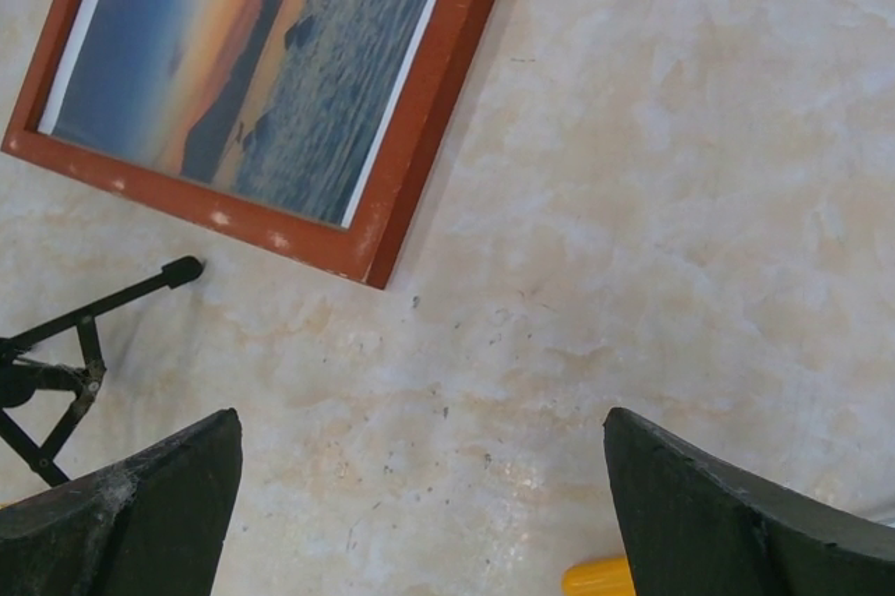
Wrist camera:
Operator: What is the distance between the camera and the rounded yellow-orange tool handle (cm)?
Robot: 23.7
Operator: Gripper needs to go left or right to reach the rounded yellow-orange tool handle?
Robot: right
